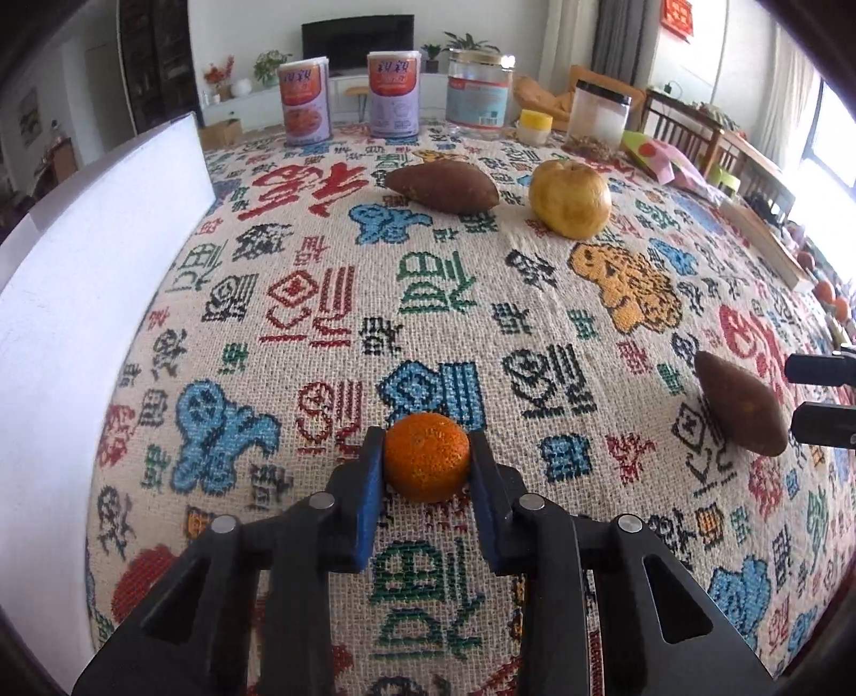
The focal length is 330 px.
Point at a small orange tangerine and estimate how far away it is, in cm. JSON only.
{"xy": [427, 456], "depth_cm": 10.2}
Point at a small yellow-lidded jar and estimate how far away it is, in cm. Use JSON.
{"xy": [535, 125], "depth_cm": 34.5}
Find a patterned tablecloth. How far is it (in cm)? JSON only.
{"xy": [482, 300], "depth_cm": 17.7}
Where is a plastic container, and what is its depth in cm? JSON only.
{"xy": [598, 115], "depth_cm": 32.1}
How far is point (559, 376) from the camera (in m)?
0.148
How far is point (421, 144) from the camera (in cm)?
33.4
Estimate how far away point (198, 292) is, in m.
0.177
